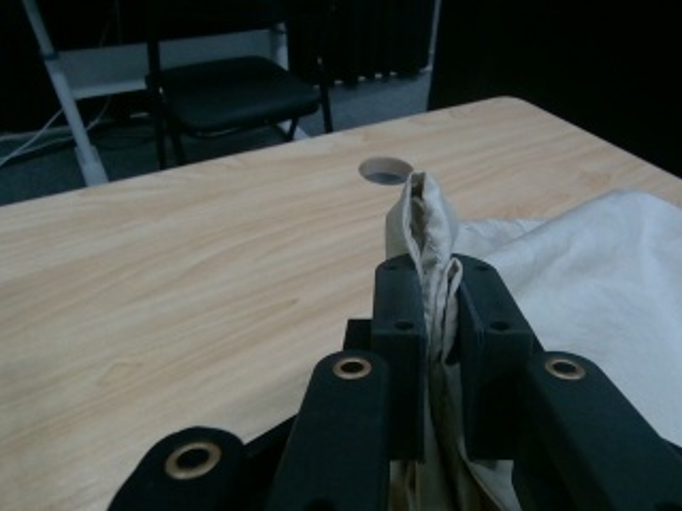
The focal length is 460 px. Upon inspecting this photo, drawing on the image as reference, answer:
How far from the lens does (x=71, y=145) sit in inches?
71.95

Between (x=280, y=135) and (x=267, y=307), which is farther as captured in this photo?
(x=280, y=135)

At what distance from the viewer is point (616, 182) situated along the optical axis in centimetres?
40.9

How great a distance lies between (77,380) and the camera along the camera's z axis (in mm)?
247

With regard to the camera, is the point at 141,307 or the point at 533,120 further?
the point at 533,120

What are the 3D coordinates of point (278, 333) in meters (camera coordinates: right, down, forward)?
(-0.036, 0.045, 0.271)

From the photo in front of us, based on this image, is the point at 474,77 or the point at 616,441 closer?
the point at 616,441

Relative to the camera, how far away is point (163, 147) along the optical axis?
1.260 meters

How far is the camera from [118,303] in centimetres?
28.8

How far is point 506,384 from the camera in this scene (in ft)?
0.233

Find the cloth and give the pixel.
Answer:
(423,228)

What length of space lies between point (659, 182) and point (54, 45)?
168.8cm

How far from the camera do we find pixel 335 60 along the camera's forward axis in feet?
7.417

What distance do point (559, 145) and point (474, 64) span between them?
1011 mm

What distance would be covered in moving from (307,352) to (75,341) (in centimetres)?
12.7

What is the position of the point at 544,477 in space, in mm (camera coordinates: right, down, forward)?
(28, 31, 61)

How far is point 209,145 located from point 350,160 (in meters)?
1.507

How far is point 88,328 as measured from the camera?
0.894 ft
